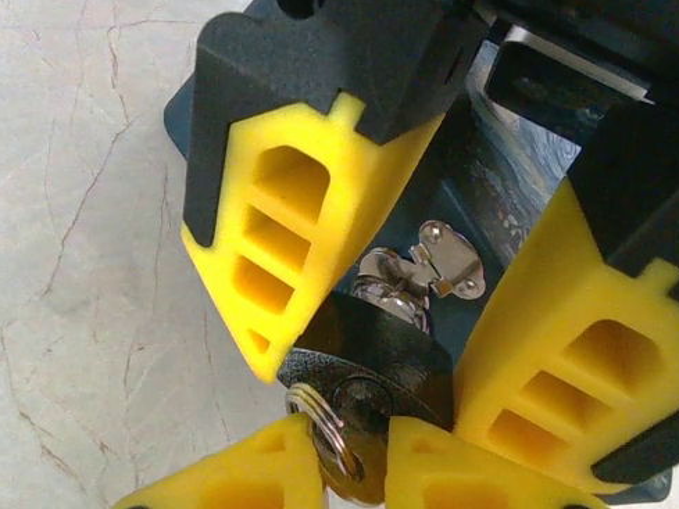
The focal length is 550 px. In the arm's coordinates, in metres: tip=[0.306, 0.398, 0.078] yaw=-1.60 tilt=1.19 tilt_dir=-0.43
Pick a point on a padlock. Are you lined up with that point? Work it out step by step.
Padlock: at (374, 361)
Going straight down, the gripper lands at: (354, 450)
Offset right in the picture ≈ -0.006 m (measured parallel to the ground, though from here the point appears right of the landing spot)
Offset up in the picture ≈ 0.011 m
Picture right, in the arm's axes = (cos(yaw), sin(yaw)) = (cos(-1.60), sin(-1.60)) = (-0.029, -1.000)
Picture up, in the arm's axes = (-sin(yaw), cos(yaw)) = (1.000, -0.029)
Move = offset right × picture right + offset up × picture up = -0.006 × (-0.029, -1.000) + 0.011 × (1.000, -0.029) = (0.011, 0.006) m
New position = tip + move = (0.306, 0.398) + (0.011, 0.006) = (0.317, 0.404) m
Length of the move = √(0.011² + 0.006²) = 0.013 m
Lined up (within 0.02 m)? 0.013 < 0.02, so yes
